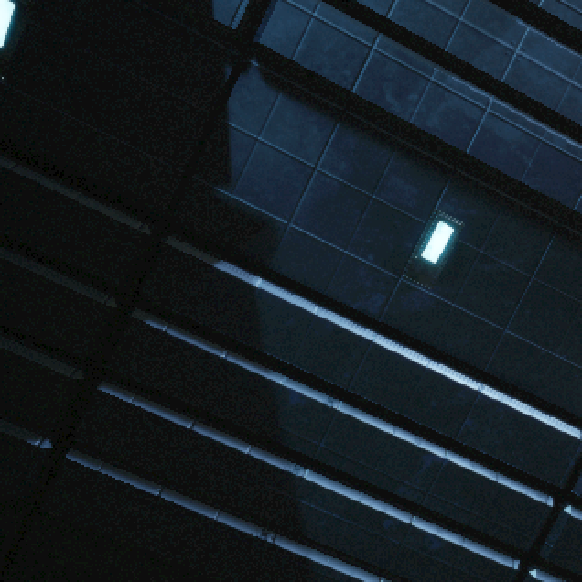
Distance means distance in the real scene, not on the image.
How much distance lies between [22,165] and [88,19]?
5.95ft

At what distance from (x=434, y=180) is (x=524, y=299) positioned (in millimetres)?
1881

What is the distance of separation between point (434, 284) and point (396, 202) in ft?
3.68

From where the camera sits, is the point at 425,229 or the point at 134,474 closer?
the point at 425,229

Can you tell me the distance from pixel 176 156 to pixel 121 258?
1349mm

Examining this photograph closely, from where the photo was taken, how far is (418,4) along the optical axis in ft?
21.6

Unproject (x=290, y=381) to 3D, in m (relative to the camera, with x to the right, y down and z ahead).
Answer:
(0.03, 1.11, 7.20)

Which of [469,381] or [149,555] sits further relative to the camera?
[149,555]

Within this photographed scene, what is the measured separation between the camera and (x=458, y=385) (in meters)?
7.00

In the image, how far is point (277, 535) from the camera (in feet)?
24.4

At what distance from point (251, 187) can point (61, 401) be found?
3351 millimetres

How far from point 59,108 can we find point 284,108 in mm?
2544

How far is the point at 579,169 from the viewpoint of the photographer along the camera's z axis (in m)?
6.62

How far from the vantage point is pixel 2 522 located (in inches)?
307

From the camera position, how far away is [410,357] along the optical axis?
702 centimetres

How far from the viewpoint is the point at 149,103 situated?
7126 mm

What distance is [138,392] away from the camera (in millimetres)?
7456

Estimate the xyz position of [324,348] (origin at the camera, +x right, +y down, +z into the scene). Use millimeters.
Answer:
(446, 700, 7070)

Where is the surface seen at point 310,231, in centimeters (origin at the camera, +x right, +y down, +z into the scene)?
(27, -71, 715)

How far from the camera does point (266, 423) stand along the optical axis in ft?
23.7
